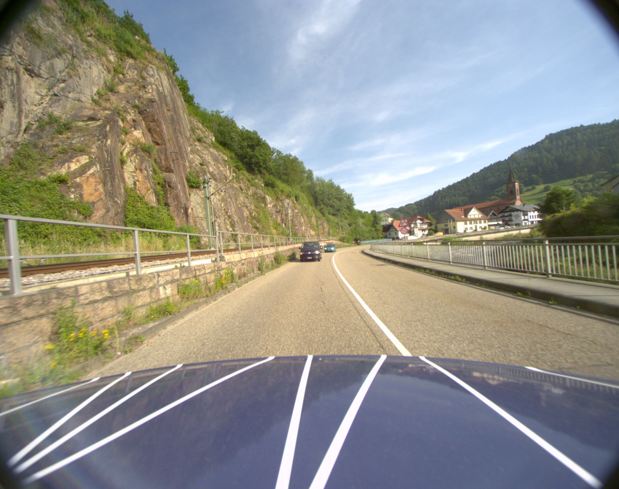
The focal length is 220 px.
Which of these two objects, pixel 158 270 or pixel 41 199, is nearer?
pixel 158 270

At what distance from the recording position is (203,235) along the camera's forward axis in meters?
23.9

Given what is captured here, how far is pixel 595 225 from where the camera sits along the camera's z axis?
106ft

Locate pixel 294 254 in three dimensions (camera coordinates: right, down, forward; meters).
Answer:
(-1.79, 0.89, 24.06)

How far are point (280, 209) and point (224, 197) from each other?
1814cm

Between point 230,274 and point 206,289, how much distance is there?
208 centimetres

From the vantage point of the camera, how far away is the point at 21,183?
11316 millimetres

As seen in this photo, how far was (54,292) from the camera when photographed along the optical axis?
12.4ft

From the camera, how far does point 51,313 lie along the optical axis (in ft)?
10.0

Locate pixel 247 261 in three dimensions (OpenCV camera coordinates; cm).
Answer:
(-334, 78, 1144)

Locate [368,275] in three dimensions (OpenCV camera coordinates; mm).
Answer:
(2695, 1336, 10167)

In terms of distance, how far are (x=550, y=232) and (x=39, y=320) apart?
58221 mm

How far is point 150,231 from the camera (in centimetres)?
1726

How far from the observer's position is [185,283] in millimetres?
6179

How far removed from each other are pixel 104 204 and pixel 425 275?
19414mm

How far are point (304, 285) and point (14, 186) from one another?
51.4 ft

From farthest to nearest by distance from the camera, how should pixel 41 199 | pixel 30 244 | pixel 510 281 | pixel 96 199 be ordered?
1. pixel 96 199
2. pixel 41 199
3. pixel 30 244
4. pixel 510 281

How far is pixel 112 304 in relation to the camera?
396 centimetres

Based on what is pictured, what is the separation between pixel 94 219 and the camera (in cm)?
1337

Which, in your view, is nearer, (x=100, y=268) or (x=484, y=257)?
(x=100, y=268)

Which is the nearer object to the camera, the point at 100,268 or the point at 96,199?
the point at 100,268

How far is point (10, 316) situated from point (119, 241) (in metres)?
15.8

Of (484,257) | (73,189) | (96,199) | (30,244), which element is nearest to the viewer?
(484,257)
